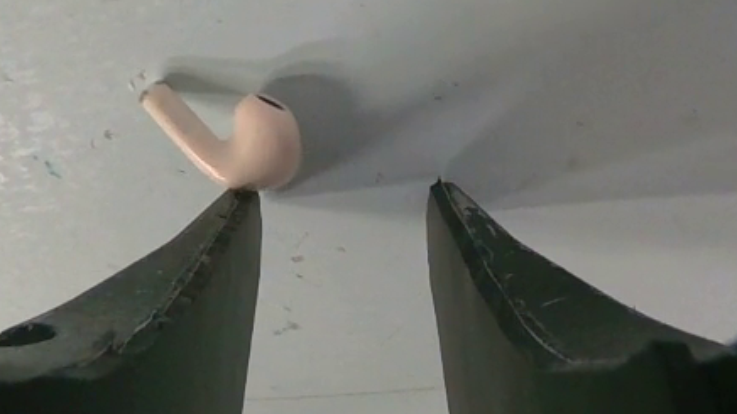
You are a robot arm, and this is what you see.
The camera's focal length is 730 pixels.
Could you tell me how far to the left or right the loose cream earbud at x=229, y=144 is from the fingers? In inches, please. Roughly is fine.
left by 1
